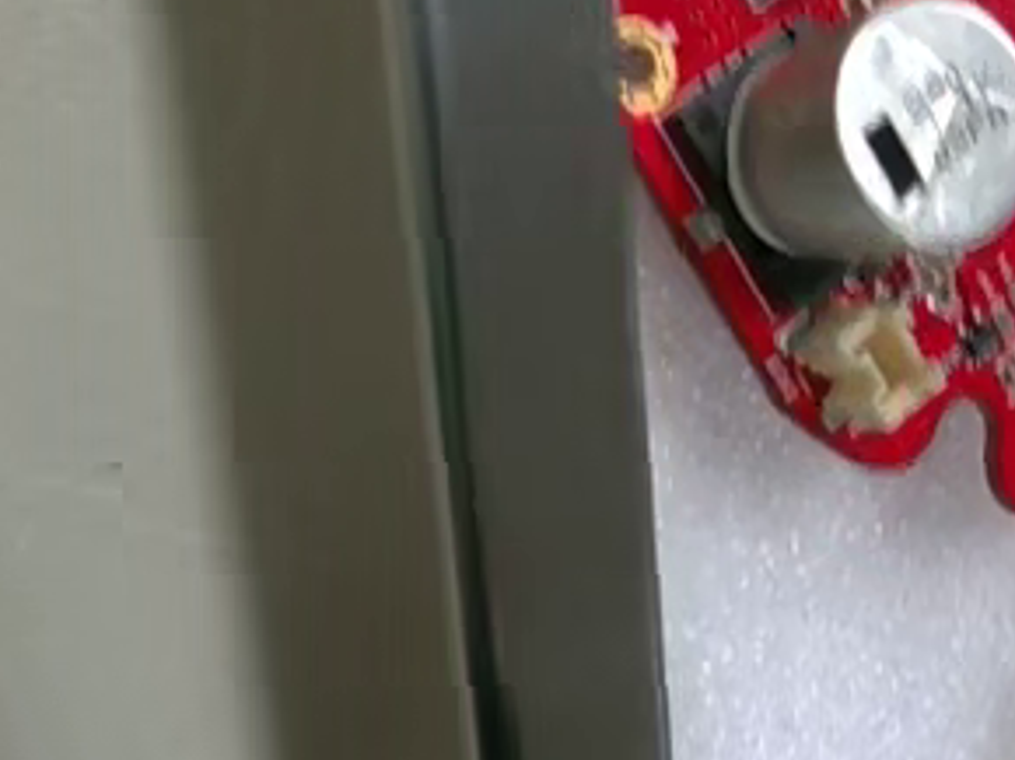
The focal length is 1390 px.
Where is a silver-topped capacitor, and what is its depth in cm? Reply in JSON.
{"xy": [915, 124], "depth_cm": 8.4}
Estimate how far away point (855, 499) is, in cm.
12.9
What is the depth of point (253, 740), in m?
0.103
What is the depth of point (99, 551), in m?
0.095
